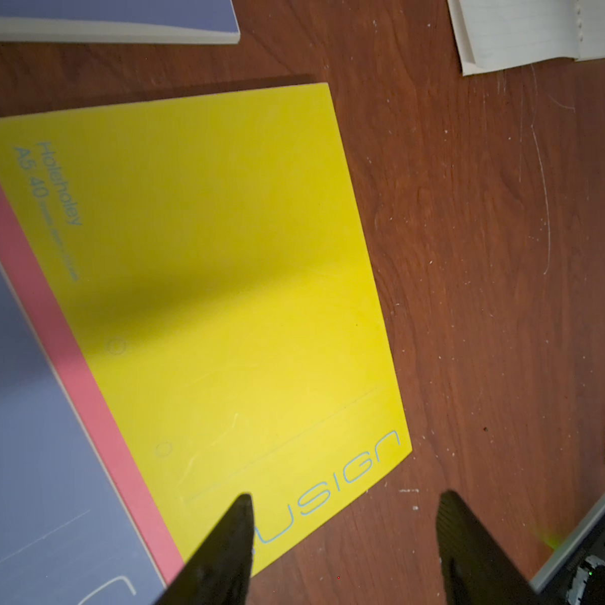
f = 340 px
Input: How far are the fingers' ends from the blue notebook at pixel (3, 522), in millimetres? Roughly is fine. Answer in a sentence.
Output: The distance separating the blue notebook at pixel (3, 522) from the fingertips is 138 millimeters.
